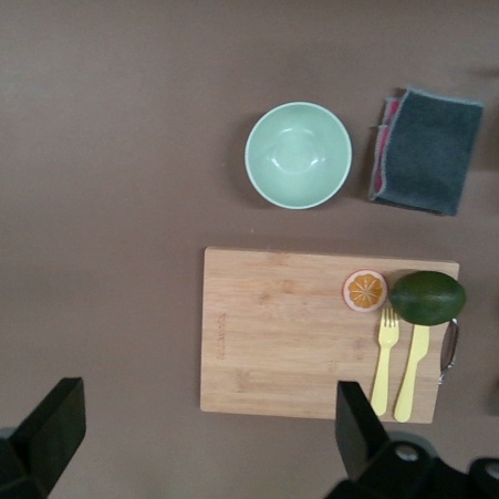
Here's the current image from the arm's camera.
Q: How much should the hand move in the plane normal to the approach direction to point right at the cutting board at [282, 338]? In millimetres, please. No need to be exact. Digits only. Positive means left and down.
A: (-69, 128)
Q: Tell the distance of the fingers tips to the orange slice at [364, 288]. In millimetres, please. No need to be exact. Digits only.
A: 432
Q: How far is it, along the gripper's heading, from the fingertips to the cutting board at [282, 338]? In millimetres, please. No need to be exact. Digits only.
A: 408
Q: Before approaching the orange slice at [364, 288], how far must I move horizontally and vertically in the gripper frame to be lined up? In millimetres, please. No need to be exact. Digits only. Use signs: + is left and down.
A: (-174, 55)
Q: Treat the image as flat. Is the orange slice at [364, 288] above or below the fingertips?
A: above
